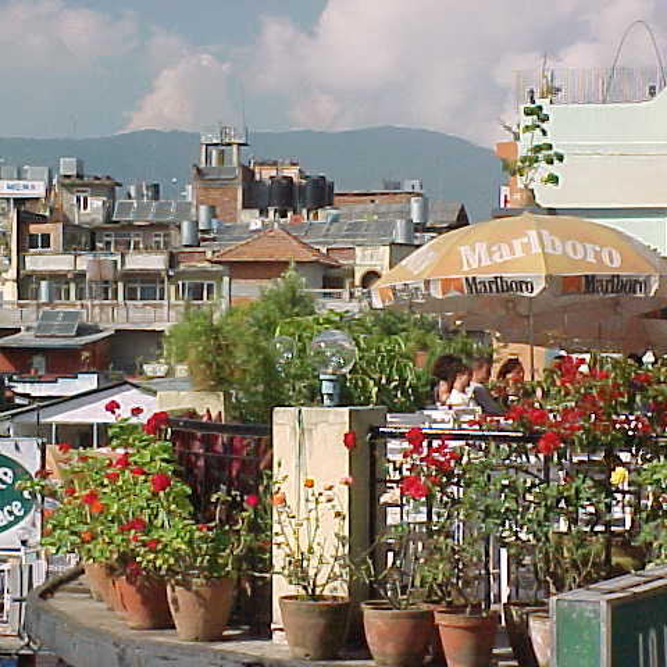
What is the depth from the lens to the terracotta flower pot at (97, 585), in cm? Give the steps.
Edge pixels: (99, 563), (98, 600)
Physical size across the view: about 22.1 cm
Apparent size = sqrt((99 - 98)^2 + (600 - 563)^2) = 37 px
Focal length: about 1790 px
Distance from the camera = focal length * physical size / apparent size = 1790 * 22.1 / 37 = 1069.2 cm
